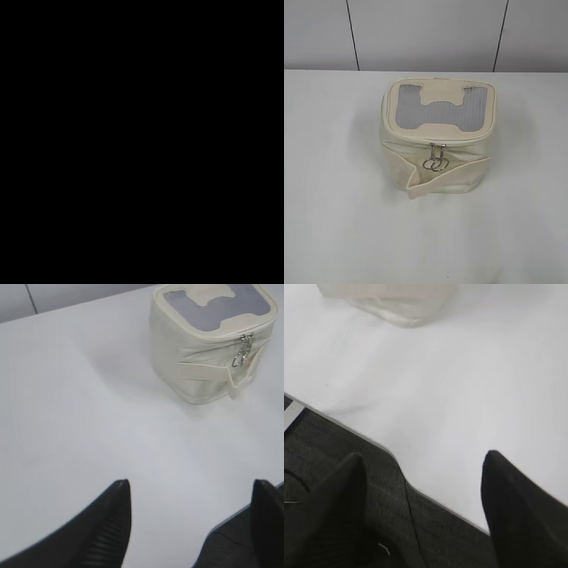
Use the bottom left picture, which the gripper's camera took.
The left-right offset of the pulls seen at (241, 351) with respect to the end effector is 8 cm right.
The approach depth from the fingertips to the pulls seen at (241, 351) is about 34 cm.
